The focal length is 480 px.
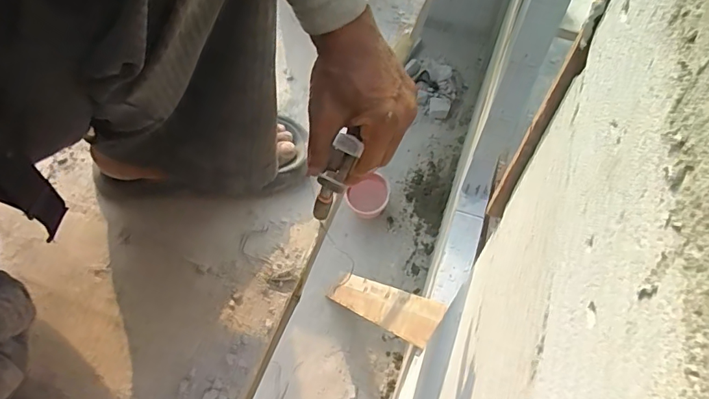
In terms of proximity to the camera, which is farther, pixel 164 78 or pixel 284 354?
pixel 284 354

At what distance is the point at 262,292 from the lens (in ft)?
1.73

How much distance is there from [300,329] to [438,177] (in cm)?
119.3

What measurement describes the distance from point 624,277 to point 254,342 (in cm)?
41.1

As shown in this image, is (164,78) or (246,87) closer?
(164,78)

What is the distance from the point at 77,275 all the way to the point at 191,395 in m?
0.19

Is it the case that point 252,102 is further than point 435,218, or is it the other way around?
point 435,218

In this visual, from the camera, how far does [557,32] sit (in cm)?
103.9

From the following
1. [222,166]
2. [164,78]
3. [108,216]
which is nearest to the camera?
[164,78]

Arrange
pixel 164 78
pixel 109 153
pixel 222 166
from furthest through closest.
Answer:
pixel 109 153 → pixel 222 166 → pixel 164 78

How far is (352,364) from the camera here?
2.29 metres

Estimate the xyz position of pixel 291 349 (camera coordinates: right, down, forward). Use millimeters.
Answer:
(-308, 731, 2322)

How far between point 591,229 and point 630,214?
1.45 inches

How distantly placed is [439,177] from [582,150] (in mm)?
2630

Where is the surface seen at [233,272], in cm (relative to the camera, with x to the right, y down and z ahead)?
(-13.6, 8.2, 53.4)

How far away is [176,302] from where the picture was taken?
1.708ft

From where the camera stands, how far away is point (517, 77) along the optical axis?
1.17 metres

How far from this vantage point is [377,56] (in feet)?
1.19

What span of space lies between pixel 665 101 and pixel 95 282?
55.0 centimetres

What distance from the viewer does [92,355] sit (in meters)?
0.49

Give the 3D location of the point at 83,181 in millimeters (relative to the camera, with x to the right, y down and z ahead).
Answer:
(-340, -22, 598)

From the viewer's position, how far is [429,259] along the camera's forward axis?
251.4 centimetres

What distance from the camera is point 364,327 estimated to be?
7.744ft
